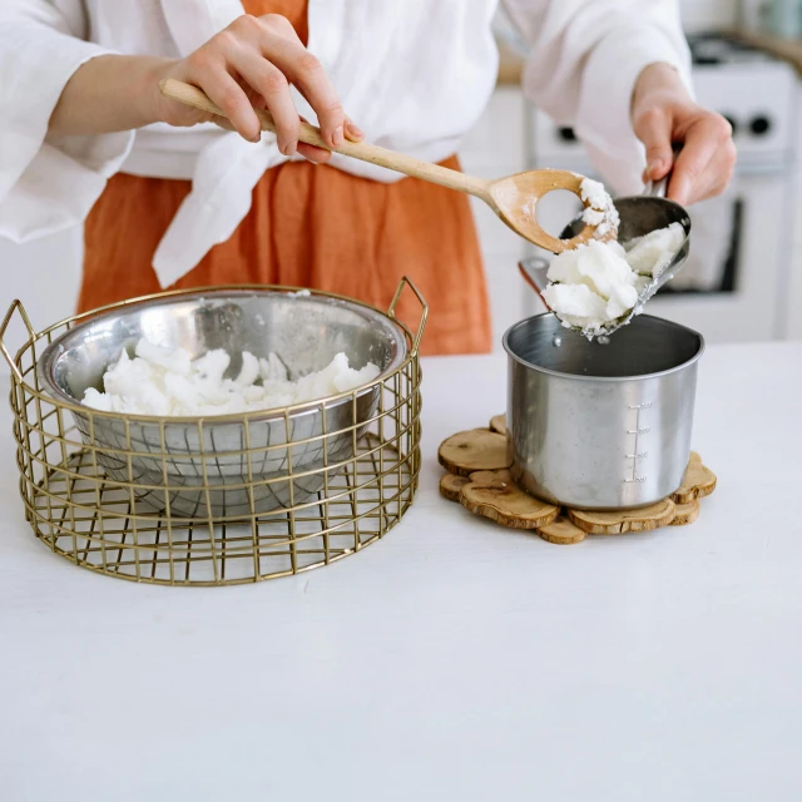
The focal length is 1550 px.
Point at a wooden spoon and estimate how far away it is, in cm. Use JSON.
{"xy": [490, 192], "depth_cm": 98.6}
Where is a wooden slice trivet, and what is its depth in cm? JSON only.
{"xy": [544, 518], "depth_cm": 92.4}
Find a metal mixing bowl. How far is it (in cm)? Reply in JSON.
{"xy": [228, 442], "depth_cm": 88.1}
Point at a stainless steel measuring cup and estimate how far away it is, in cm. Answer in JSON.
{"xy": [602, 411], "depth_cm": 89.3}
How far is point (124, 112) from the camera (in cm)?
103.9
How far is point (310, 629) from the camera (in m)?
0.844
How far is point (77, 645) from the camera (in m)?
0.835
